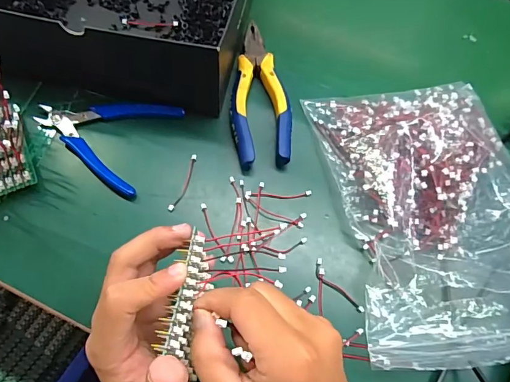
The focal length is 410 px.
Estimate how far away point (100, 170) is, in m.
0.376
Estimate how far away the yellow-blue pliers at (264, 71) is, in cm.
39.1
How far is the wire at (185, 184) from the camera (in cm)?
36.7
